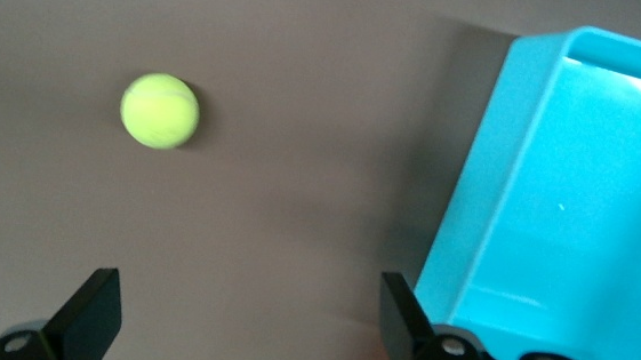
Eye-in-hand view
> On a round trip from its current spot to the yellow-green tennis ball and back, does the gripper's return leg head left in the camera view? Answer in JSON.
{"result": "no"}
> In a top-bottom mirrored copy of this photo, which side shows the yellow-green tennis ball, left or right? Answer in JSON.
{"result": "left"}
